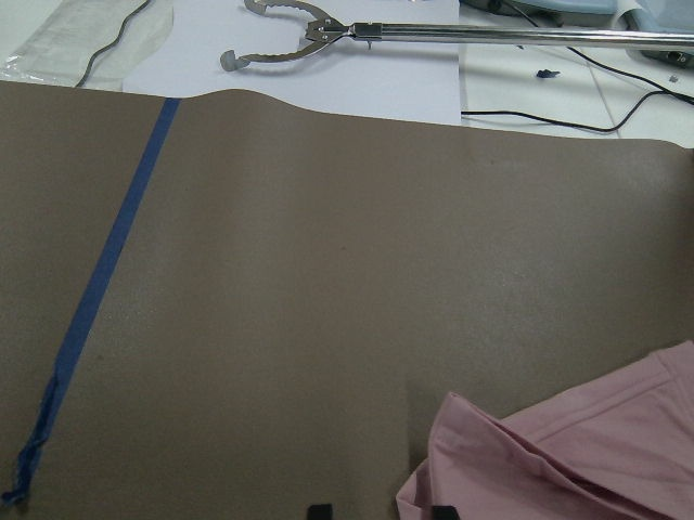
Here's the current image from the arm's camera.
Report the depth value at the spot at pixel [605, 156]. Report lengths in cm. That's 34.7 cm.
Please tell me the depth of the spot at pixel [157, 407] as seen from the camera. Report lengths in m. I'd estimate 0.218 m.
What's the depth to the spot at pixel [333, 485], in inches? 8.1 in or so.
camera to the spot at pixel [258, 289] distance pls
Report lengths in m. Close to 0.258 m.
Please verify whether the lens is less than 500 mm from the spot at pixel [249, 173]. yep
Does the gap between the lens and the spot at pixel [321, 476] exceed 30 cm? nope
